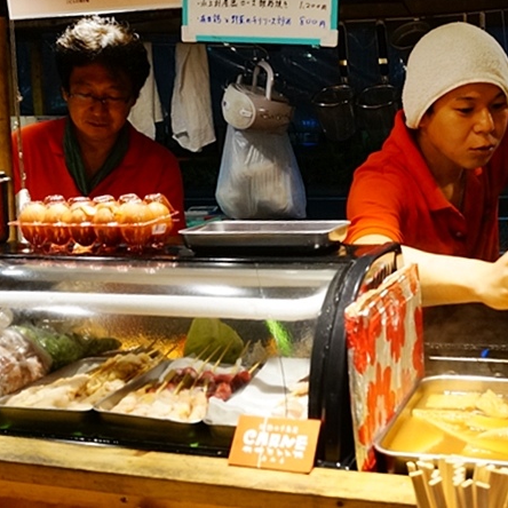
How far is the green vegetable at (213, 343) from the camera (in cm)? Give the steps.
Opposite edges: (184, 343), (244, 343)
Physical size: about 15.9 cm
Apparent size = 244 - 184 = 60 px
Focal length: about 770 px
Distance from the camera = focal length * physical size / apparent size = 770 * 15.9 / 60 = 204.1 cm
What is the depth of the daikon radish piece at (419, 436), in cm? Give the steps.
Opposite edges: (393, 438), (443, 438)
Physical size: about 11.4 cm
Apparent size = 443 - 393 = 50 px
Distance from the camera = focal length * physical size / apparent size = 770 * 11.4 / 50 = 175.6 cm
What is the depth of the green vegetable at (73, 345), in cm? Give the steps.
Opposite edges: (12, 326), (120, 346)
Physical size: about 31.0 cm
Apparent size = sqrt((120 - 12)^2 + (346 - 326)^2) = 110 px
Distance from the camera = focal length * physical size / apparent size = 770 * 31.0 / 110 = 217.0 cm
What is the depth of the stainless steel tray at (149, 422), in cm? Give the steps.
Opposite edges: (95, 411), (175, 362)
Physical size: about 22.6 cm
Apparent size = sqrt((175 - 95)^2 + (411 - 362)^2) = 94 px
Distance from the camera = focal length * physical size / apparent size = 770 * 22.6 / 94 = 185.1 cm
